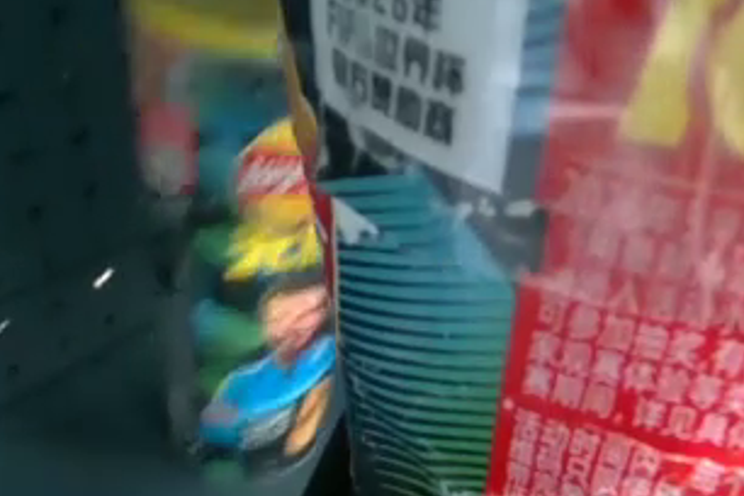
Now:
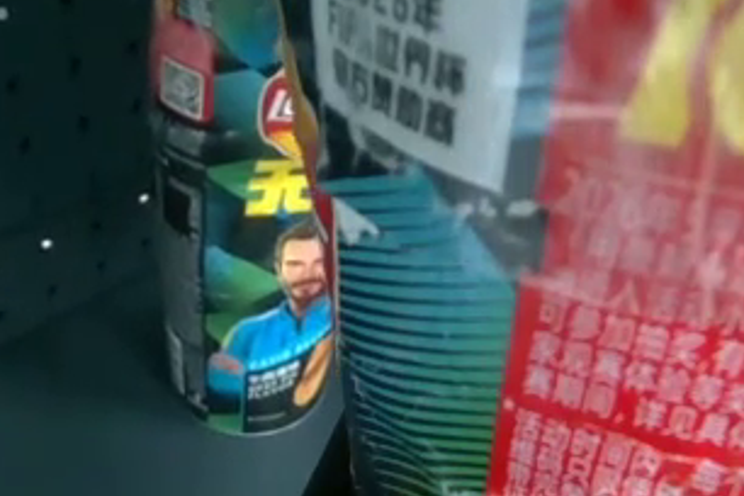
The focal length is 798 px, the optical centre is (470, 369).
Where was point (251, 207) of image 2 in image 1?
[230, 272]
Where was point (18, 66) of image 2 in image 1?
[25, 142]
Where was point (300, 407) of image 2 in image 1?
[294, 453]
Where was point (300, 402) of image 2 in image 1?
[294, 448]
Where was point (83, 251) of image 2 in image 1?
[93, 306]
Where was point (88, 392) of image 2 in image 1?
[96, 441]
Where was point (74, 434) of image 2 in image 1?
[80, 481]
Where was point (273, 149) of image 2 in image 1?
[251, 214]
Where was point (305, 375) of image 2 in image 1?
[298, 420]
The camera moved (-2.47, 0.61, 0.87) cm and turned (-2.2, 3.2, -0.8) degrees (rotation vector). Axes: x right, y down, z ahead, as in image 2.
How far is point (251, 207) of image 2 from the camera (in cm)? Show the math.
Match in image 1: (230, 272)
Lens distortion: small
Without the rotation = (230, 272) rotated by (2.2, -3.2, 0.8) degrees = (181, 235)
Disparity in x = 181 - 251 = -70 px
Pixels from centre = 181 - 470 = -289 px
Depth = (focal length · move right - pixels from centre · move ahead) / disparity = (798 · (-2.47) - (-289) · 0.87) / (-70) = (-1971.06 - (-251.43)) / (-70) = -1719.63 / (-70) = 24.6 cm
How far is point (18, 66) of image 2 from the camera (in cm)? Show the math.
Match in image 1: (25, 142)
Lens distortion: small
Without the rotation = (25, 142) rotated by (2.2, -3.2, 0.8) degrees = (-38, 93)
Disparity in x = -38 - 18 = -56 px
Pixels from centre = -38 - 470 = -508 px
Depth = (focal length · move right - pixels from centre · move ahead) / disparity = (798 · (-2.47) - (-508) · 0.87) / (-56) = (-1971.06 - (-441.96)) / (-56) = -1529.1 / (-56) = 27.3 cm
